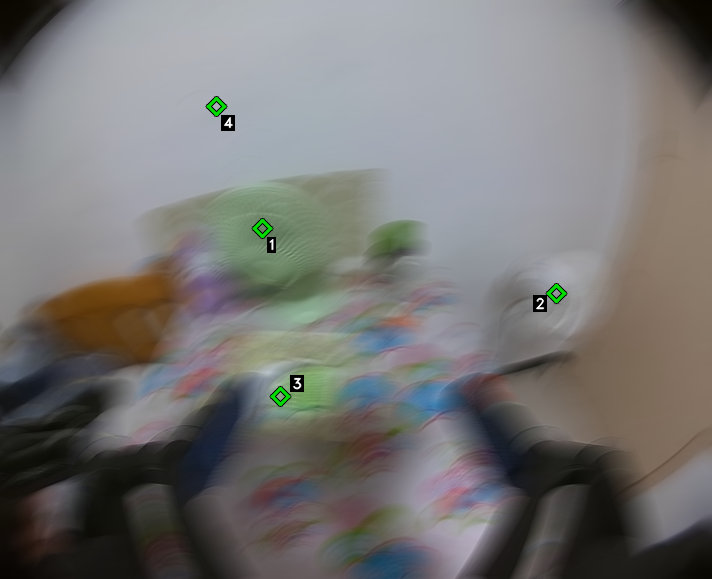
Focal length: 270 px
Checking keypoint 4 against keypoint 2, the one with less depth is keypoint 4.
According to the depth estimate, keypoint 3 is 42.2 centimetres from the camera.
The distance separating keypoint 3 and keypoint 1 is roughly 27.4 centimetres.
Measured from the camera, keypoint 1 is 40.8 centimetres away.
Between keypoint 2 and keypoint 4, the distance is 97.8 centimetres.
